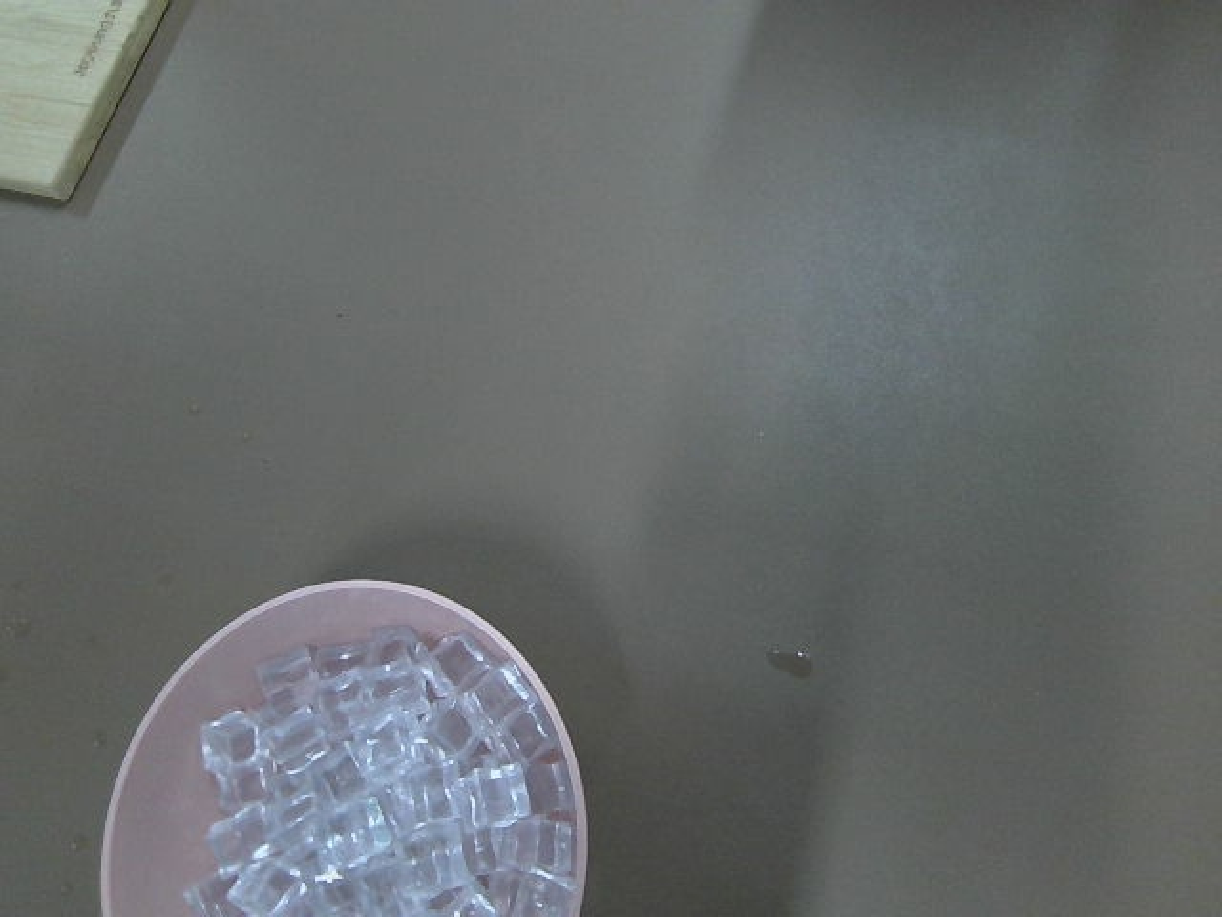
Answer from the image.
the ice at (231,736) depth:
39.8 cm.
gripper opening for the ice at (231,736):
2.5 cm.
